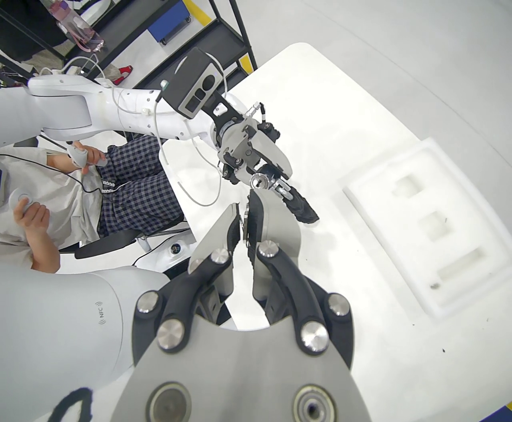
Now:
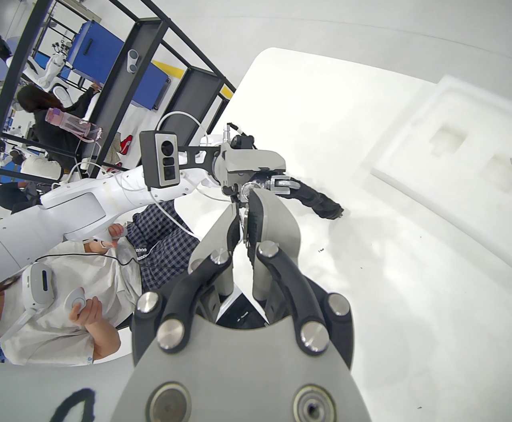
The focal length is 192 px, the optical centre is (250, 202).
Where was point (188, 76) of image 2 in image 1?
[213, 27]
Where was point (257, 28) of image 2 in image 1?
[297, 13]
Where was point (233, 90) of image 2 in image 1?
[254, 66]
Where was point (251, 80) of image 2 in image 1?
[277, 66]
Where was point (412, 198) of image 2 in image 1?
[364, 220]
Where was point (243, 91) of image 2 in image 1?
[266, 73]
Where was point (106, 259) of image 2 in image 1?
[69, 180]
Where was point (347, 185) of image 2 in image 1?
[321, 192]
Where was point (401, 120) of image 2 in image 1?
[382, 158]
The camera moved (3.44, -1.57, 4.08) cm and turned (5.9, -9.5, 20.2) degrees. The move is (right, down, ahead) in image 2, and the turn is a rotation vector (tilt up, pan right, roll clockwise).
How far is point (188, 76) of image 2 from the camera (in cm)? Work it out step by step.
Match in image 1: (213, 27)
Lens distortion: too large to triangulate
Depth ≈ 116.6 cm
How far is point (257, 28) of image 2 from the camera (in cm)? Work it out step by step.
Match in image 1: (297, 13)
Lens distortion: too large to triangulate
Depth ≈ 145.8 cm
